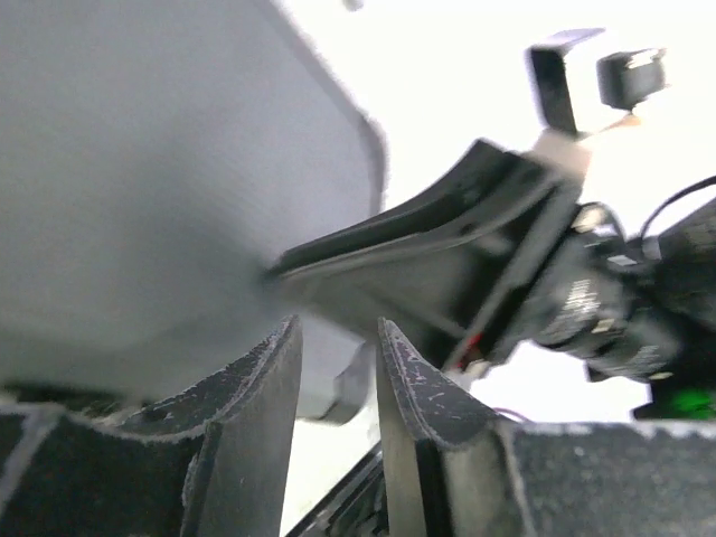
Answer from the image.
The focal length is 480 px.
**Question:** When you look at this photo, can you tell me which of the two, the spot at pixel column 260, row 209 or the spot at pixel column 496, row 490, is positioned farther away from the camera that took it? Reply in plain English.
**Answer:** The spot at pixel column 260, row 209 is farther.

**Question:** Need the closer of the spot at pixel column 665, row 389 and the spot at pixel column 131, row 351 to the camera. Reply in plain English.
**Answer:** Should be the spot at pixel column 131, row 351.

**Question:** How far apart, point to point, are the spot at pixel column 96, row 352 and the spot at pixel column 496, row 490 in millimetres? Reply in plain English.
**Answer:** Around 142 millimetres.

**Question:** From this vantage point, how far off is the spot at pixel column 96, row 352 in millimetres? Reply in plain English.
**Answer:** It's 145 millimetres away.

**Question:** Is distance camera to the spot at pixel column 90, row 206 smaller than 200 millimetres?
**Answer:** Yes.

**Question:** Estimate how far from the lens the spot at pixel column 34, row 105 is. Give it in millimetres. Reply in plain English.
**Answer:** Estimated at 133 millimetres.

